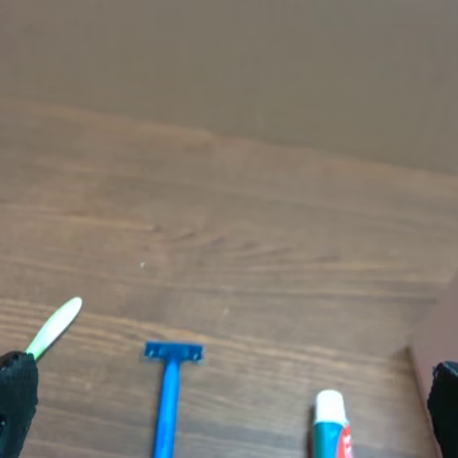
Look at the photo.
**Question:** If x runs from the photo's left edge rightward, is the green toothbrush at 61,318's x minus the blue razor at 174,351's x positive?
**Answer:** no

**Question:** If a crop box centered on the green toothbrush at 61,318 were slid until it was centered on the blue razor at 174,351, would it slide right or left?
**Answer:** right

